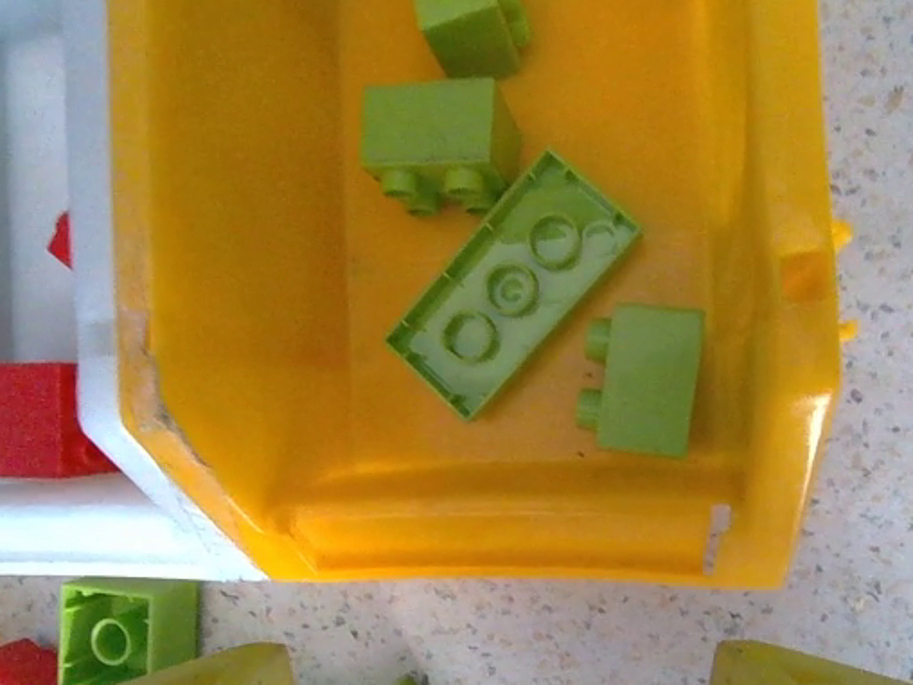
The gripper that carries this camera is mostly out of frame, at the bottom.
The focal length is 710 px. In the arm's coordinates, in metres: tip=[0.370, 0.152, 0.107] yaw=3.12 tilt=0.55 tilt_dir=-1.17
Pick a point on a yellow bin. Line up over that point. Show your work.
Yellow bin: pixel (757, 249)
Where the gripper would land: (568, 585)
Gap right in the picture: about 0.036 m
Gap up in the picture: about 0.060 m
Picture right, in the arm's axes = (cos(yaw), sin(yaw)) = (cos(3.12), sin(3.12)) = (-1.000, 0.022)
Picture up, in the arm's axes = (-sin(yaw), cos(yaw)) = (-0.022, -1.000)
Move = gap right * picture right + gap up * picture up = 0.036 * (-1.000, 0.022) + 0.060 * (-0.022, -1.000) = (-0.037, -0.059) m
Target = tip + move = (0.370, 0.152) + (-0.037, -0.059) = (0.333, 0.093) m
Distance to move = sqrt((-0.037)^2 + (-0.059)^2) = 0.070 m
Lined up before moving (within 0.02 m)? 0.070 >= 0.02, so no
